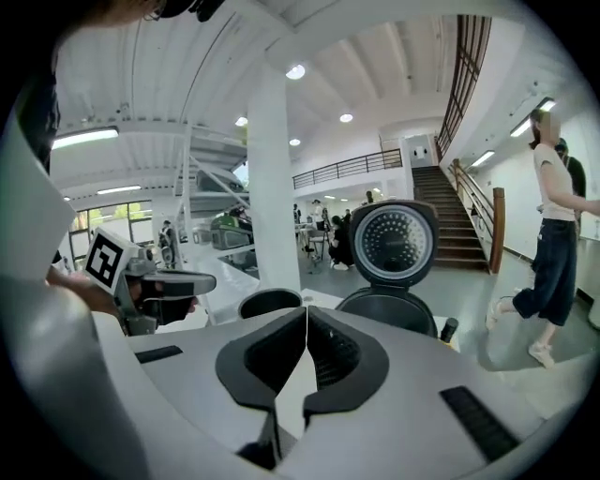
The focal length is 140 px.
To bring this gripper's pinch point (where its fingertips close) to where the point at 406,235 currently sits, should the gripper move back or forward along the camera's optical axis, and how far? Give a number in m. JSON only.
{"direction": "forward", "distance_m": 0.254}

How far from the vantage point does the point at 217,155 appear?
102.3 cm

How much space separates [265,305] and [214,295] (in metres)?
0.85

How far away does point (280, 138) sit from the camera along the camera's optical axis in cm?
94.8

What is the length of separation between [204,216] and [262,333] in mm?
2159

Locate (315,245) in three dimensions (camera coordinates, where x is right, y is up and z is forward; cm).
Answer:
(19.5, -16.1, 344.3)

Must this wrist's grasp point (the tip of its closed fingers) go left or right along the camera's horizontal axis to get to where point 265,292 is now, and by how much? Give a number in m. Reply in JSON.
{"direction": "left", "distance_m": 0.177}

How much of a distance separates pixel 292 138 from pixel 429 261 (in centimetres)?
785.8

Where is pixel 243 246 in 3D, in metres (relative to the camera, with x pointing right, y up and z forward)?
(-0.506, -0.059, 1.052)

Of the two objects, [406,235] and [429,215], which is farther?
[406,235]

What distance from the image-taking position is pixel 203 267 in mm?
1798

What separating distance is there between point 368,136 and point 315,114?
2407 millimetres

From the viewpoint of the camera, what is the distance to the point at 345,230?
7.611 ft

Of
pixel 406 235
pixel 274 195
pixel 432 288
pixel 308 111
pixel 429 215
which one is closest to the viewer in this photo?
pixel 429 215

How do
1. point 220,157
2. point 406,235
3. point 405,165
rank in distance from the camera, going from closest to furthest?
point 406,235, point 220,157, point 405,165

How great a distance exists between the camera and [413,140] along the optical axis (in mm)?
3956

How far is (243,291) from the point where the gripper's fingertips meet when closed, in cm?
128.6

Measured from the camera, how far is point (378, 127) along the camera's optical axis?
4.54 meters

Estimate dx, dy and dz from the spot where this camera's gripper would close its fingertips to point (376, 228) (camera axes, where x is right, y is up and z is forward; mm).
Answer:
(217, 85, 300)

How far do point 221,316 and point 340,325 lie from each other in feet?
3.82

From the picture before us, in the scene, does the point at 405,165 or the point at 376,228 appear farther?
the point at 405,165

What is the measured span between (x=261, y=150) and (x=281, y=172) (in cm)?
21.9

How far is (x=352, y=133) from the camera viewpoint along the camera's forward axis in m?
5.12

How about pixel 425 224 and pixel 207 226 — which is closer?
pixel 425 224

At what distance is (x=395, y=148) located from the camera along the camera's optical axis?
4513 mm

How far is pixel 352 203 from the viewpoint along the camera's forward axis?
6.04 metres

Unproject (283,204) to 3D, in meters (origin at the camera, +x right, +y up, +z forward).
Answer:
(-0.176, 0.249, 1.016)
